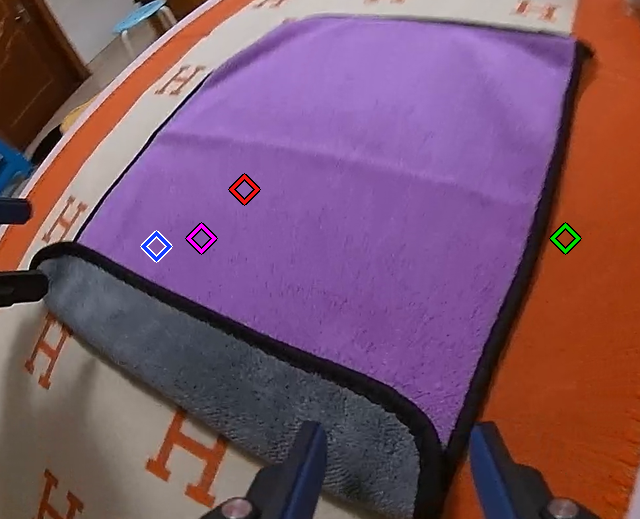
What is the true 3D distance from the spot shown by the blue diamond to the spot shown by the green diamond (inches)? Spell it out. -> Nine inches
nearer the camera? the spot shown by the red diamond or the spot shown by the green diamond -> The spot shown by the green diamond
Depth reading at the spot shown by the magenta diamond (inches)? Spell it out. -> Nine inches
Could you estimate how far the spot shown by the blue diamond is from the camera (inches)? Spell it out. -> Nine inches
